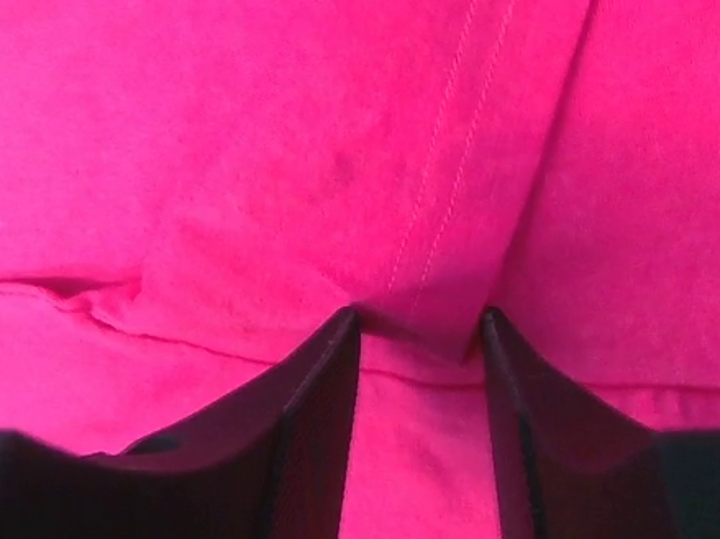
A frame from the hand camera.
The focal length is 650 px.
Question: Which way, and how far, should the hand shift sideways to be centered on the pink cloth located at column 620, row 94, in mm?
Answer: Something like 41 millimetres right.

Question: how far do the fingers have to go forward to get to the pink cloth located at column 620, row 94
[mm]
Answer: Close to 23 millimetres.

